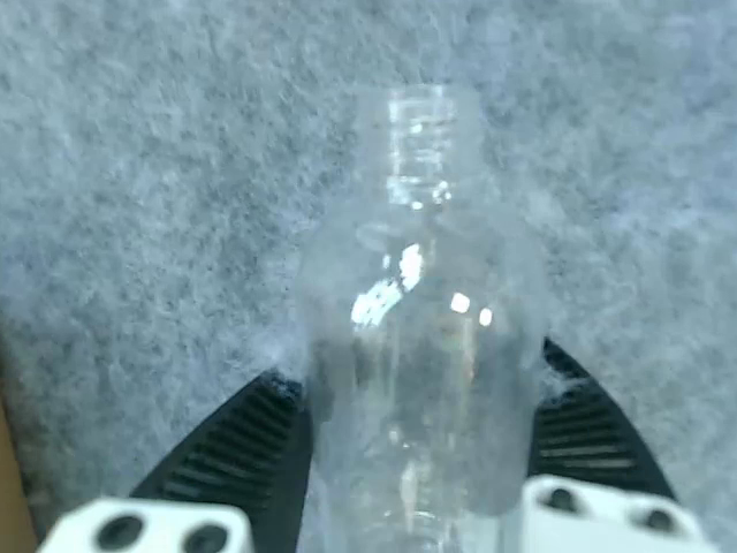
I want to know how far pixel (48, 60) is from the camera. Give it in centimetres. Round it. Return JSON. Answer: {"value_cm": 10}
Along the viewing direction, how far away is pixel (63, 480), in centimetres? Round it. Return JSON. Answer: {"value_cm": 15}
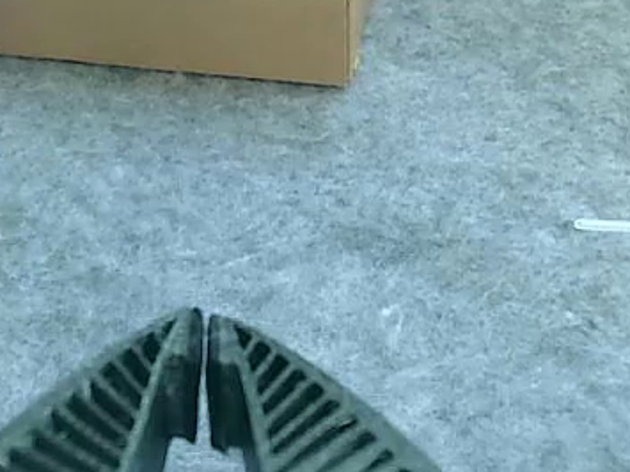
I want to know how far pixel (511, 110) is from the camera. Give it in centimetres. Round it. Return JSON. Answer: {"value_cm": 27}
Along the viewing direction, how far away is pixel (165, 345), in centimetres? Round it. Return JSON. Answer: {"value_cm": 12}
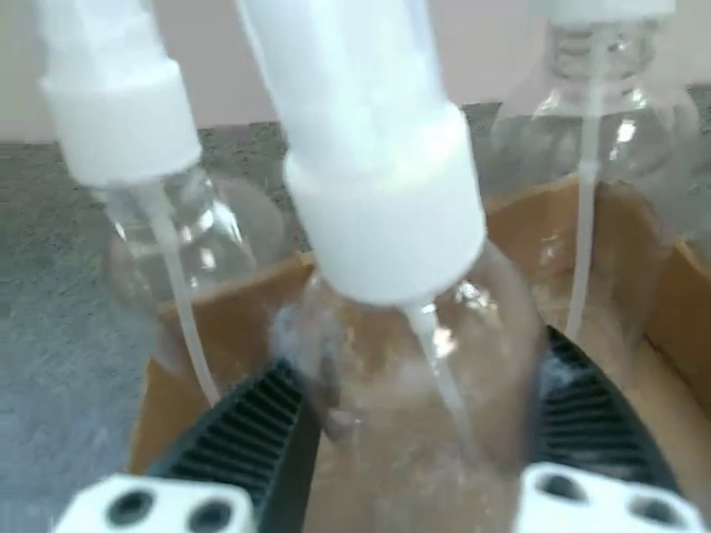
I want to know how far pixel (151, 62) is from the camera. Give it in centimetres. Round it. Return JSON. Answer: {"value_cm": 8}
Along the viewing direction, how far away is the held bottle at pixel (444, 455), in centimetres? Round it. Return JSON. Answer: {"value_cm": 10}
